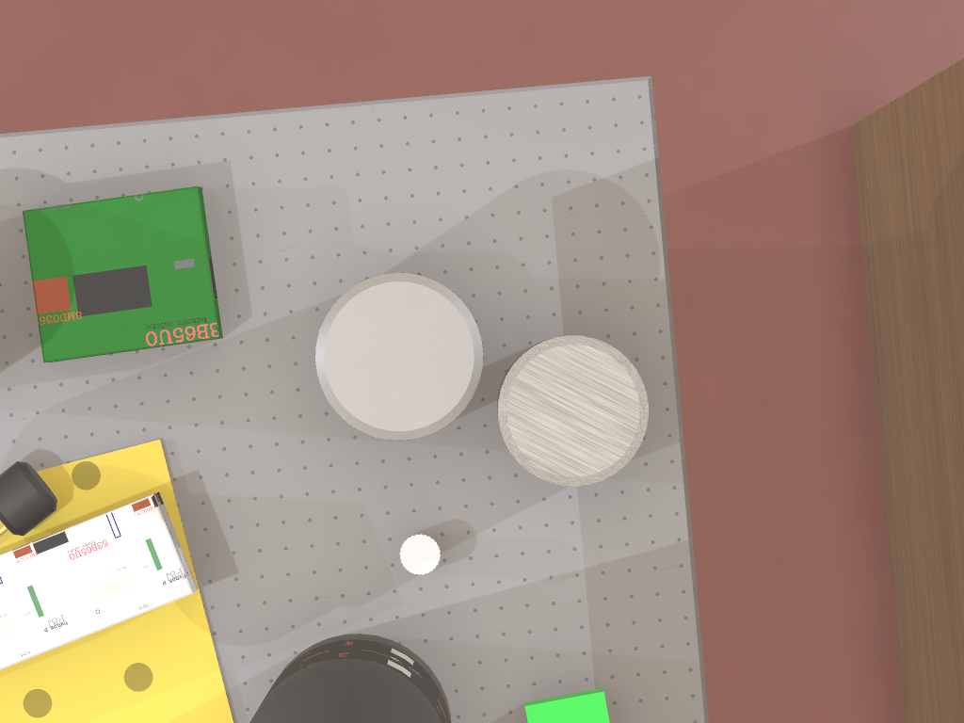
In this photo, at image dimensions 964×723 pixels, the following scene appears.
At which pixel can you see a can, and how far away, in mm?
(399, 356), 1831 mm

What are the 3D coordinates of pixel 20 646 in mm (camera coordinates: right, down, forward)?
(-211, 130, 1902)

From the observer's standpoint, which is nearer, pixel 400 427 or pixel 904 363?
pixel 400 427

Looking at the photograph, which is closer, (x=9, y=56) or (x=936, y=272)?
(x=936, y=272)

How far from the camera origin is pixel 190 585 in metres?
1.908

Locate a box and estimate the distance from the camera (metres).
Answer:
(122, 274), 1.913 metres

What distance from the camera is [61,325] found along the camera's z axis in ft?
6.275

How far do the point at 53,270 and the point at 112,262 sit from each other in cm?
2.8

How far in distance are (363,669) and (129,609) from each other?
0.202 meters

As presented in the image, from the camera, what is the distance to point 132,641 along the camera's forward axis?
193.8 centimetres

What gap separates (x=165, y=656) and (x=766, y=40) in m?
1.036

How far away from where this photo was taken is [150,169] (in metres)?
1.941

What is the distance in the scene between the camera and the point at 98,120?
9.347 feet

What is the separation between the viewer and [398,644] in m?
1.936

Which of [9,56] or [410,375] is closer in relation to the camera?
[410,375]

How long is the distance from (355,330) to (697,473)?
3.421 feet

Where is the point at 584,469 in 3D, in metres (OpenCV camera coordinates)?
(0.045, 0.047, 1.819)

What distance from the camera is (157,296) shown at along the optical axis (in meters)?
1.913

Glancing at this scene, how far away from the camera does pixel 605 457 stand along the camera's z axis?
181.9 cm
